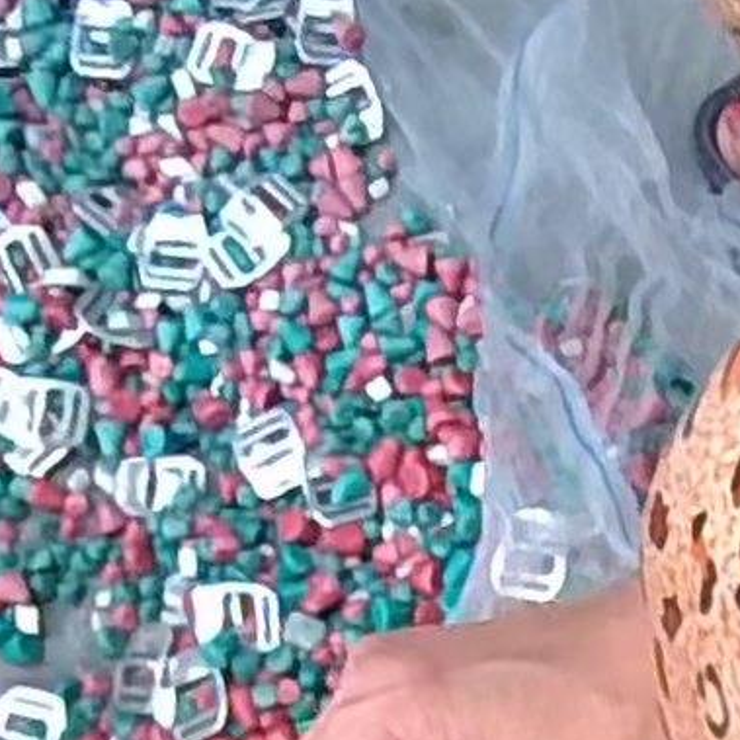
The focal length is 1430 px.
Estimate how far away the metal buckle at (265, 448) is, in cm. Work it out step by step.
Edges: (244, 418), (282, 497)
Real span: about 3.9 cm
Span in pixels = sqrt((282 - 244)^2 + (497 - 418)^2) = 88 px
Distance from the camera = focal length * real span / span in pixels = 1430 * 3.9 / 88 = 63.4 cm
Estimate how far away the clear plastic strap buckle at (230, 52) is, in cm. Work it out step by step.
Edges: (191, 44), (271, 73)
Real span: about 4.1 cm
Span in pixels = sqrt((271 - 191)^2 + (73 - 44)^2) = 85 px
Distance from the camera = focal length * real span / span in pixels = 1430 * 4.1 / 85 = 69.0 cm
